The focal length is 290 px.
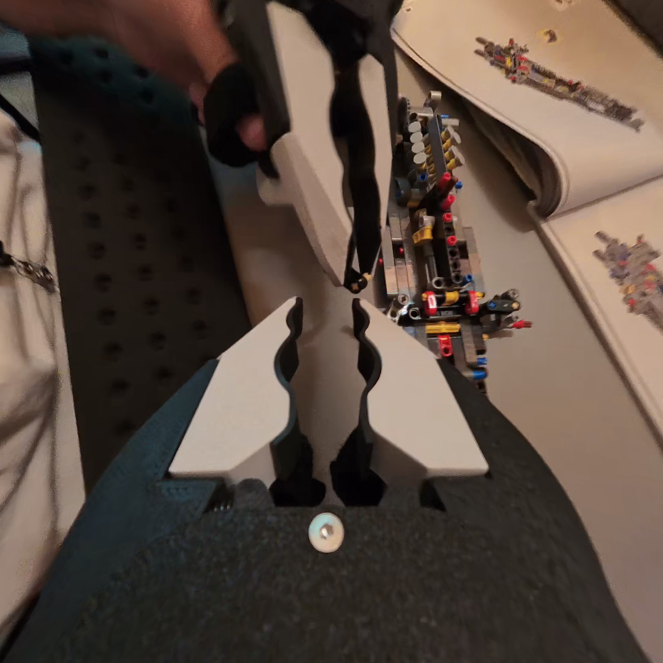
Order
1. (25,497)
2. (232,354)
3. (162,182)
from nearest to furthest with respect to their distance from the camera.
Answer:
1. (232,354)
2. (25,497)
3. (162,182)

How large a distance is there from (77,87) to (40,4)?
0.048m

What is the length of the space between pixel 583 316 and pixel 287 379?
22.8cm

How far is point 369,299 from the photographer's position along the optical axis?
0.667 ft

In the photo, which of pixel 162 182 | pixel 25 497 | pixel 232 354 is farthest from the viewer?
pixel 162 182

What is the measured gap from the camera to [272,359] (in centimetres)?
9.4

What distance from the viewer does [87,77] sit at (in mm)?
201

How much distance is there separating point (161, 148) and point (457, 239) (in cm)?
21.2

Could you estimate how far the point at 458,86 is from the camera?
236mm

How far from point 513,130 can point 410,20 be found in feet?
0.490

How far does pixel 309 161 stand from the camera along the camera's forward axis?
113 millimetres

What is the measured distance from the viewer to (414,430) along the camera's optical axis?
0.071 metres

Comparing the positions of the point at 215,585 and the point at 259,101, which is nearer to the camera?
the point at 215,585

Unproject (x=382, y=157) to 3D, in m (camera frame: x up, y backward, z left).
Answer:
(0.086, -0.144, -0.025)

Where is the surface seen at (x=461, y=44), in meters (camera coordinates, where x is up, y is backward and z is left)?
(0.257, -0.261, -0.116)

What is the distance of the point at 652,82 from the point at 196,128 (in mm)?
392

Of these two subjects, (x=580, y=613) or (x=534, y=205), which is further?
(x=534, y=205)

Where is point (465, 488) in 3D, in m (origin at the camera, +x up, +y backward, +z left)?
(-0.032, -0.060, -0.027)

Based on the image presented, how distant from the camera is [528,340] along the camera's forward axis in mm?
206

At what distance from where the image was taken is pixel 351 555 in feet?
0.154

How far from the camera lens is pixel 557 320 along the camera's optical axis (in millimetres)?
211

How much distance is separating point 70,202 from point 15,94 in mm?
153

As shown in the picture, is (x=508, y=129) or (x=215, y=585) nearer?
(x=215, y=585)
